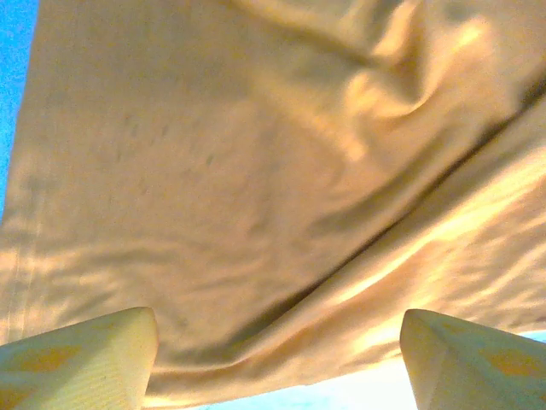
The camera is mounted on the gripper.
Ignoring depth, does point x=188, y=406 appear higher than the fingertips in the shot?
No.

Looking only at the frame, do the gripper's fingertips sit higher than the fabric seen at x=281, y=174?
No.

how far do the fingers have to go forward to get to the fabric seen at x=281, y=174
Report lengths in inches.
Depth-wise, along the approach, the fabric seen at x=281, y=174 lies in front of the fingers by 5 in.

